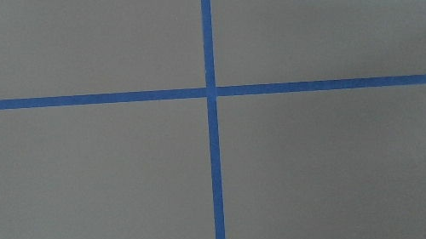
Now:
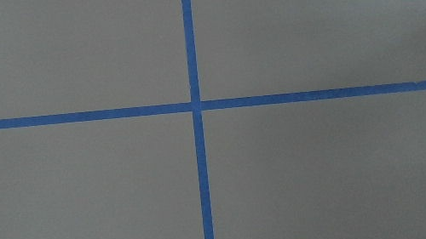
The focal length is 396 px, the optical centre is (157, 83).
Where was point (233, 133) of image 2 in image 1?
[248, 120]
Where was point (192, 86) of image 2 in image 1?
[207, 71]
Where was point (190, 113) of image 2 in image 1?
[204, 99]
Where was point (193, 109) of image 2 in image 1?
[208, 94]
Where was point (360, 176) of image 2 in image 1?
[377, 168]
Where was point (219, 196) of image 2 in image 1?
[231, 185]
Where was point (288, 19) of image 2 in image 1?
[309, 4]
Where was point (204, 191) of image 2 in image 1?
[217, 179]
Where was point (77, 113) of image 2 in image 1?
[87, 95]
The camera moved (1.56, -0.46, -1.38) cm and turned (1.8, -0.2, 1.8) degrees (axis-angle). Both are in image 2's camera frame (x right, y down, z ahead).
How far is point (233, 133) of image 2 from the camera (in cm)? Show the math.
In image 1: (248, 120)
Lens distortion: small
With the camera's turn undone = (248, 120) rotated by (-1.8, 0.2, -1.8) degrees = (251, 130)
Shift in x = 251 - 233 = 18 px
Pixels from centre = 251 - 157 = 94 px
Depth = (focal length * move right - pixels from centre * move ahead) / shift = (396 * 1.56 - 94 * (-1.38)) / 18 = (617.76 - (-129.72)) / 18 = 747.48 / 18 = 41.5 cm
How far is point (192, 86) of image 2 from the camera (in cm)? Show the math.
In image 1: (207, 71)
Lens distortion: small
With the camera's turn undone = (207, 71) rotated by (-1.8, 0.2, -1.8) degrees = (208, 82)
Shift in x = 208 - 192 = 16 px
Pixels from centre = 208 - 157 = 51 px
Depth = (focal length * move right - pixels from centre * move ahead) / shift = (396 * 1.56 - 51 * (-1.38)) / 16 = (617.76 - (-70.38)) / 16 = 688.14 / 16 = 43.0 cm
